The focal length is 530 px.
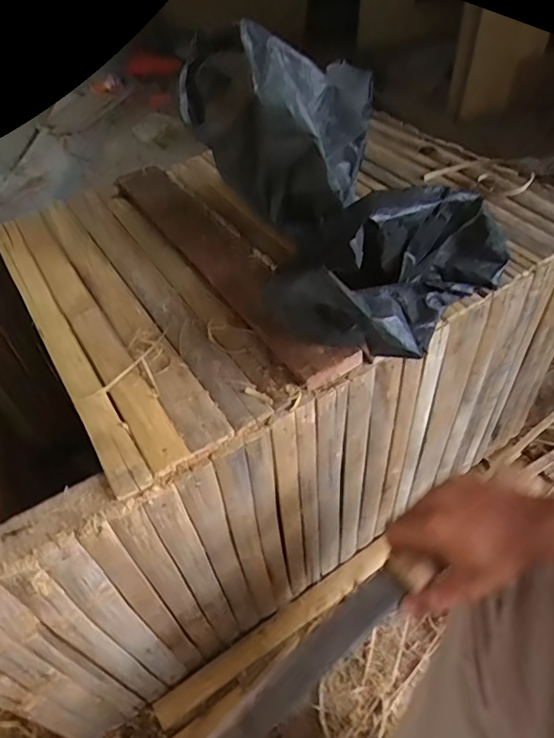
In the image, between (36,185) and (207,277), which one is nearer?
(207,277)

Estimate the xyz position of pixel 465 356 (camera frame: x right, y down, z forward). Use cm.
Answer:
(20.3, -1.3, 57.3)

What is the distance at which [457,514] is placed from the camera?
0.42 meters

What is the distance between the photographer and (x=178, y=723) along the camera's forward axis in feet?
2.14

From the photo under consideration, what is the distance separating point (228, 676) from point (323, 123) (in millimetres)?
655

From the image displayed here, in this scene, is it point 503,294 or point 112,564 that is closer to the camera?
point 112,564

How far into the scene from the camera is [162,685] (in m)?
0.65

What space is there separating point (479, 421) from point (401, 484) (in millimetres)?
146

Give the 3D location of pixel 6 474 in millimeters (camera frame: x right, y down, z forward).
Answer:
(-403, 158, 790)

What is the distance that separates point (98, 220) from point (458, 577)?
56.5 centimetres

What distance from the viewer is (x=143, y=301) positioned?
0.55 metres

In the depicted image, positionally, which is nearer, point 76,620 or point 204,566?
point 76,620

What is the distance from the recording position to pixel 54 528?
0.40 meters

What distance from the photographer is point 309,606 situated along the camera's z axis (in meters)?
0.72

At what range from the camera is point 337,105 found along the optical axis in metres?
0.48

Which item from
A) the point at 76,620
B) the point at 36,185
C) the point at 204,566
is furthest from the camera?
the point at 36,185

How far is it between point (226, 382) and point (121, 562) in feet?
0.57

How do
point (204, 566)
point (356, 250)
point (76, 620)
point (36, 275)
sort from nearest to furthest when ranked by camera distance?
point (356, 250), point (76, 620), point (204, 566), point (36, 275)

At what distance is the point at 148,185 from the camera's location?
27.43 inches

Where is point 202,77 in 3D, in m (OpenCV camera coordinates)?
(-0.065, -0.255, 0.464)

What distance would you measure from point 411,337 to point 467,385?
27.9 cm

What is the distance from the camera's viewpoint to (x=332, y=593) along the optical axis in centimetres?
73.8

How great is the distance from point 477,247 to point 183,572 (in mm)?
408
